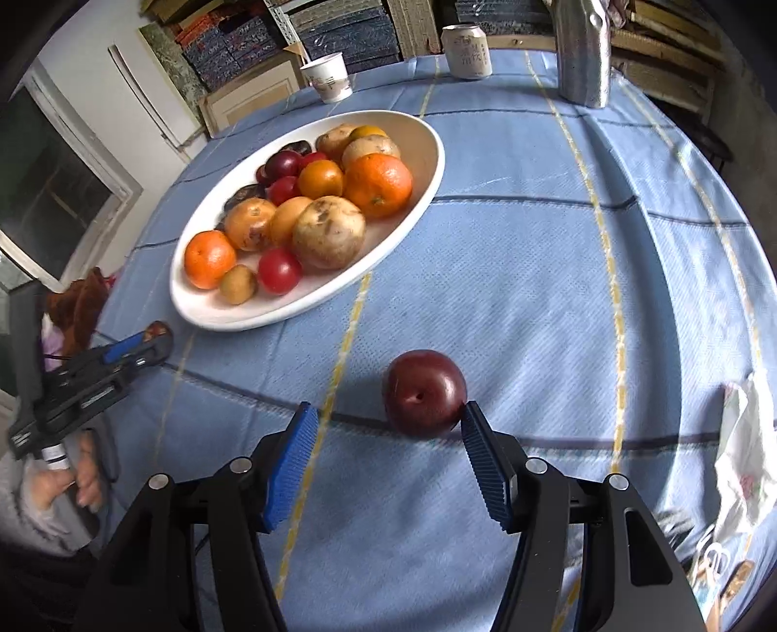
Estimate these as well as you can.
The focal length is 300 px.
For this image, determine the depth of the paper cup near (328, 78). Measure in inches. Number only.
13.5
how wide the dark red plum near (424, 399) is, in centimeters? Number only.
3.5
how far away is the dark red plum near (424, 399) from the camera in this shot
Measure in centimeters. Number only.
11.6
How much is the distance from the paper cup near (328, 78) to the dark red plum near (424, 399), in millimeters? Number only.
498
